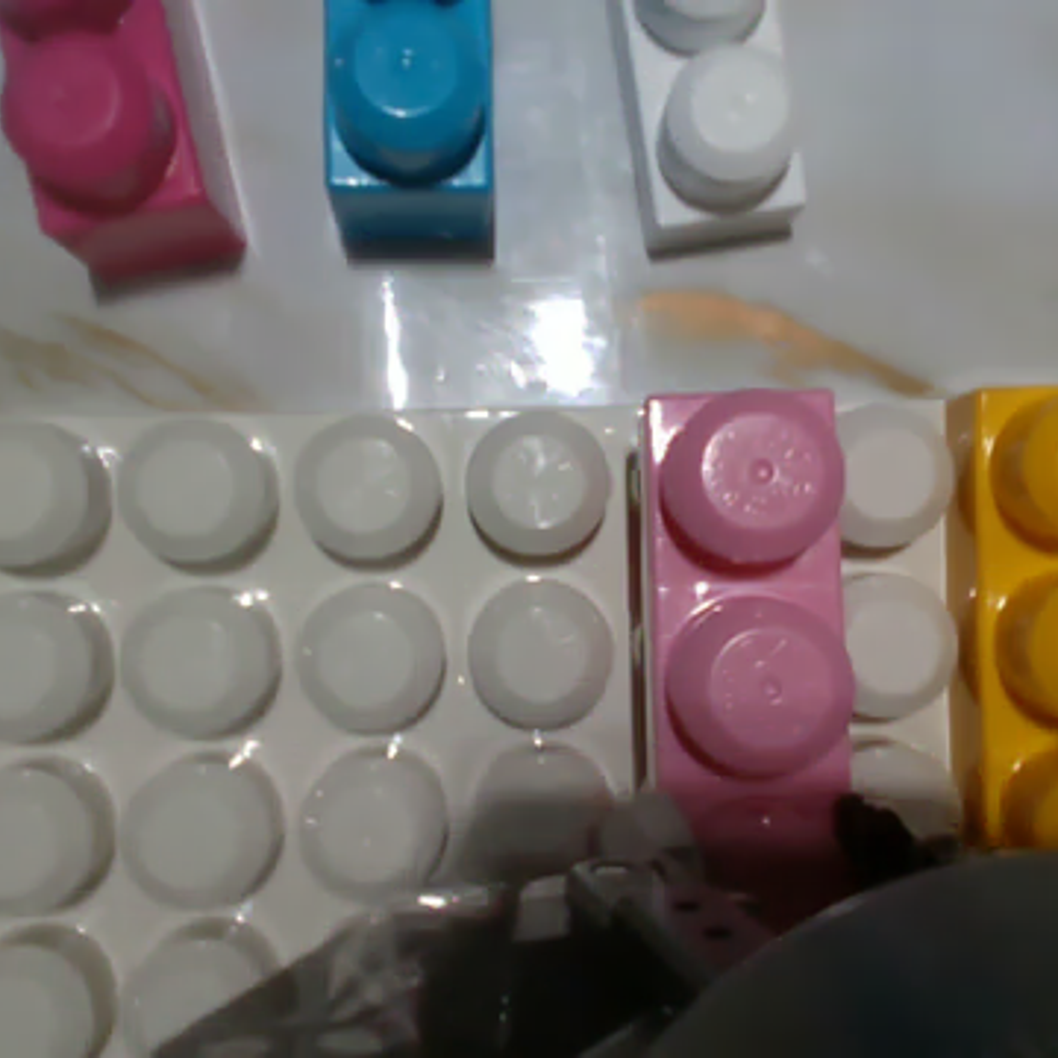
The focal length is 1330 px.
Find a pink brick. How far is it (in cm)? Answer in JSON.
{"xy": [742, 456], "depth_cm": 18.7}
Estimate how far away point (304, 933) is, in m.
0.254
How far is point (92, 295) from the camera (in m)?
0.282
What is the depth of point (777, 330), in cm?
28.5
